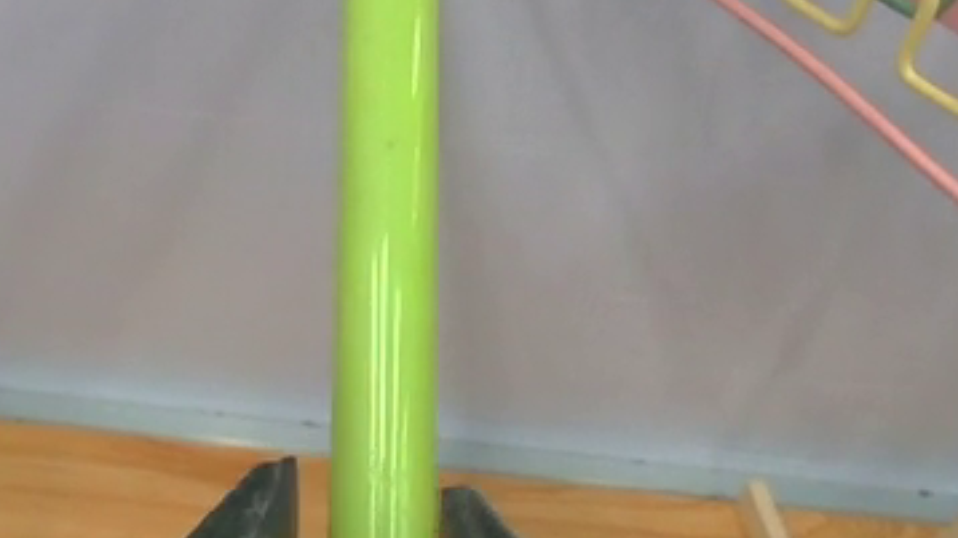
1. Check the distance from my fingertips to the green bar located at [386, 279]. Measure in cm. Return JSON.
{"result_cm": 4.3}
